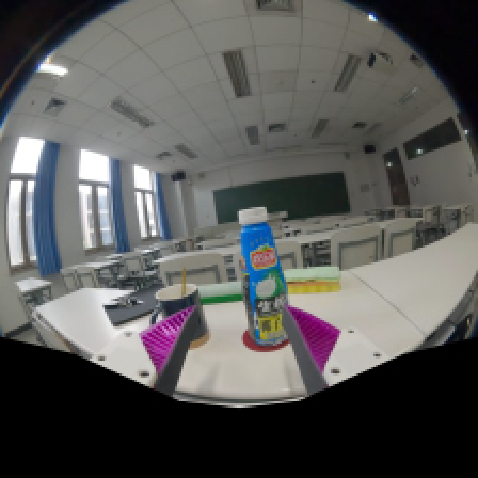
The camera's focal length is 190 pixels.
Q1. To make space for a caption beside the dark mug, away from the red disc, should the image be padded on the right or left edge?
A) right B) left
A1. B

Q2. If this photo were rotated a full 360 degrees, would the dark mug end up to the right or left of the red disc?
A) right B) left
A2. B

